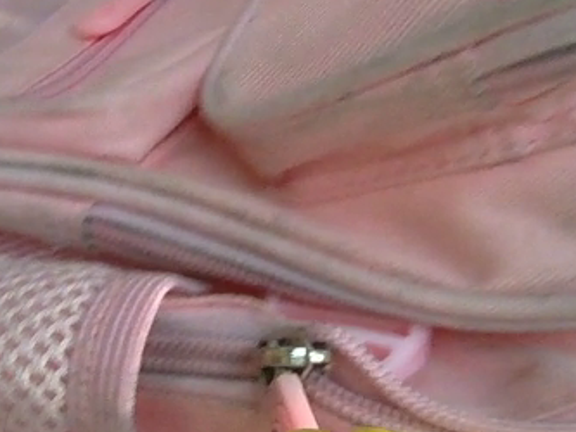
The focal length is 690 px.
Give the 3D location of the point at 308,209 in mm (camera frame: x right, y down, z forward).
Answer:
(4, -1, 141)

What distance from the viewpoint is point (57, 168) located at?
146mm

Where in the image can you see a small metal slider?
(294, 358)

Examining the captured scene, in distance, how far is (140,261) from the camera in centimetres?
14.3

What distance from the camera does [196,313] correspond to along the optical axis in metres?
0.121

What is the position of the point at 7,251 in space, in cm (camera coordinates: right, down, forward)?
(-6.0, 0.8, 15.0)

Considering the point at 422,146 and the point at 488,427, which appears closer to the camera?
the point at 488,427

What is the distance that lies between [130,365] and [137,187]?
44 mm

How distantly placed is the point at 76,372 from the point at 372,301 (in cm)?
5.2

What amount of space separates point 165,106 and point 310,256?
5.6 centimetres

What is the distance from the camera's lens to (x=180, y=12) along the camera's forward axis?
0.203m

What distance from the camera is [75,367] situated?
0.112 m

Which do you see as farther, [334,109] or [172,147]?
[172,147]

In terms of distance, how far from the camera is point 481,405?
11.6 cm

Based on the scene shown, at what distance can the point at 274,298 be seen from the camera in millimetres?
132

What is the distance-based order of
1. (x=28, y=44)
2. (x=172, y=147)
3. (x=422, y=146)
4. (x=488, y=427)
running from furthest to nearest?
1. (x=28, y=44)
2. (x=172, y=147)
3. (x=422, y=146)
4. (x=488, y=427)

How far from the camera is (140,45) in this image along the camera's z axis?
19.0 centimetres

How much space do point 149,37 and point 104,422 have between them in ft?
0.385
